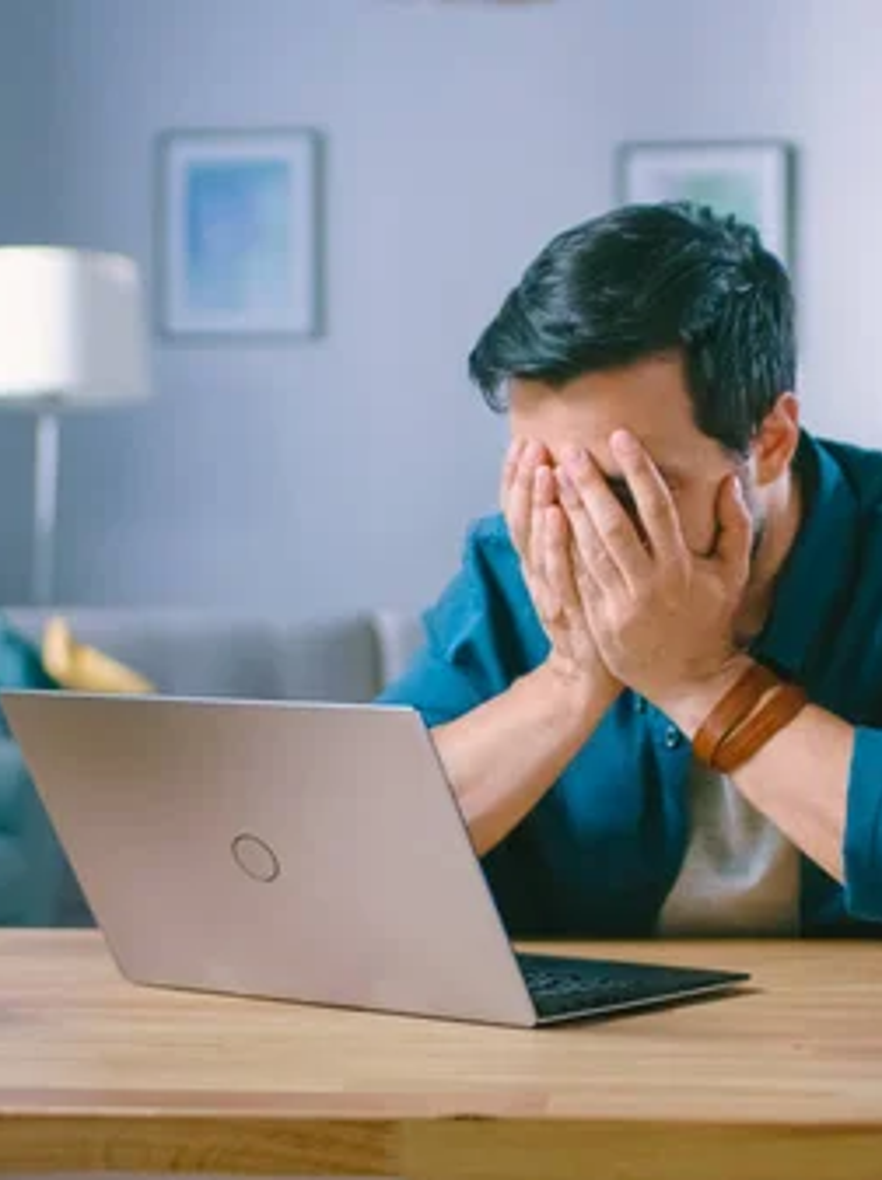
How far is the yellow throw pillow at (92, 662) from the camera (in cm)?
415.6
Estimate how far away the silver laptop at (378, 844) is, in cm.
120.4
